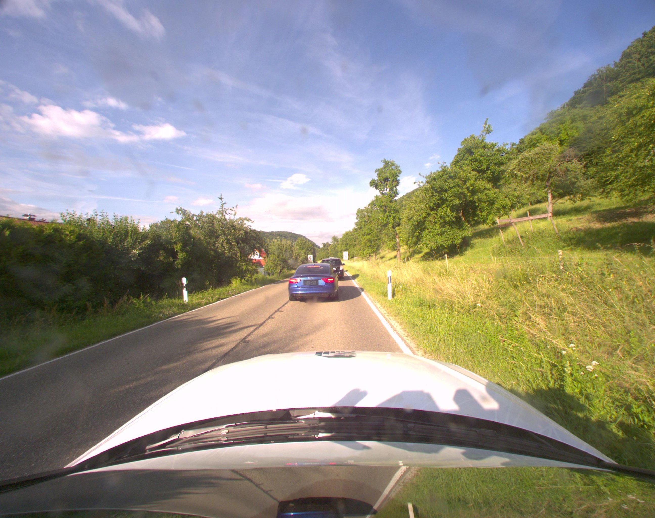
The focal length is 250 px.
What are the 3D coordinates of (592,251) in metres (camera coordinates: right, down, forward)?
(9.55, -0.22, 8.98)

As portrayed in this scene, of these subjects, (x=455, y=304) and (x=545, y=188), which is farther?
(x=545, y=188)

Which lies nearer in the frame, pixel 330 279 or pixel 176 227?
pixel 330 279

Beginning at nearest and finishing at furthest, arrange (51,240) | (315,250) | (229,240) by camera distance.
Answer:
(51,240)
(229,240)
(315,250)

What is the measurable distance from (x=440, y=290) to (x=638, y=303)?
12.3 feet

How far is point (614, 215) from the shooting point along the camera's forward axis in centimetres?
1370

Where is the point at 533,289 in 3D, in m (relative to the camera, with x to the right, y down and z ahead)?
(4.32, 0.69, 5.25)

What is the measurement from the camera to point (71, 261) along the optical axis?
8645mm

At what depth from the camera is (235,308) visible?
7.93 meters

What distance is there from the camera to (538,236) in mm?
12027

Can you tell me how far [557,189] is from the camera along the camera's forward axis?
24.5m

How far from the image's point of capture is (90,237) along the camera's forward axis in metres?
9.81

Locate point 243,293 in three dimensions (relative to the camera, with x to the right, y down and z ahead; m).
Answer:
(-4.52, 1.78, 12.45)

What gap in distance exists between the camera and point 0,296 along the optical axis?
7.22 m

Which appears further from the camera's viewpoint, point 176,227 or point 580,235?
point 176,227

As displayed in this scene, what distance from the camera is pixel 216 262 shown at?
20911mm

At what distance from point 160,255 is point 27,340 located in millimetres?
6229

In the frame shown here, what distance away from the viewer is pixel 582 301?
3.70 metres

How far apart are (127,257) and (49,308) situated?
2980 millimetres

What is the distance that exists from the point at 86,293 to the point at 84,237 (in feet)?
7.92

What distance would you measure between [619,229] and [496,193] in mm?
6778

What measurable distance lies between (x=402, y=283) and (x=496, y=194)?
37.2 feet

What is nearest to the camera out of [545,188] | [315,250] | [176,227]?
[176,227]
